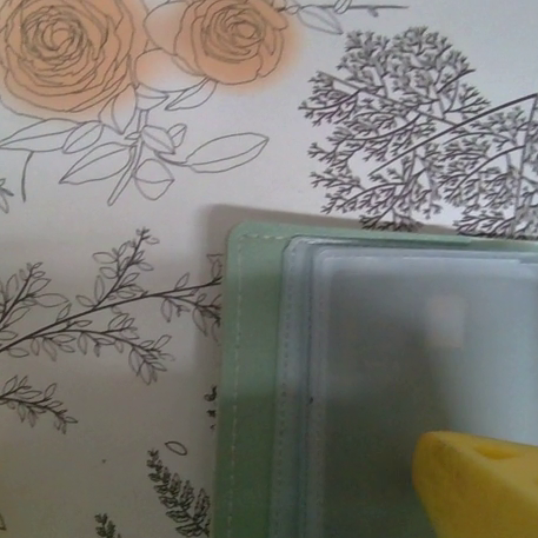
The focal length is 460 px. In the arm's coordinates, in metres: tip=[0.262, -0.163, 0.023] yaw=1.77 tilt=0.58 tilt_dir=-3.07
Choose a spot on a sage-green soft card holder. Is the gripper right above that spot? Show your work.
Sage-green soft card holder: at (316, 438)
Spot straight below the gripper: (215, 440)
Gap right in the image: about 0.023 m
Gap up in the image: about 0.001 m
Image right, in the arm's axes = (cos(yaw), sin(yaw)) = (cos(1.77), sin(1.77)) = (-0.198, 0.980)
Image up, in the arm's axes = (-sin(yaw), cos(yaw)) = (-0.980, -0.198)
Move = gap right * image right + gap up * image up = 0.023 * (-0.198, 0.980) + 0.001 * (-0.980, -0.198) = (-0.006, 0.022) m
New position = tip + move = (0.262, -0.163) + (-0.006, 0.022) = (0.256, -0.141) m
Distance to move = sqrt((-0.006)^2 + 0.022^2) = 0.023 m
Lined up (within 0.02 m)? 0.023 >= 0.02, so no
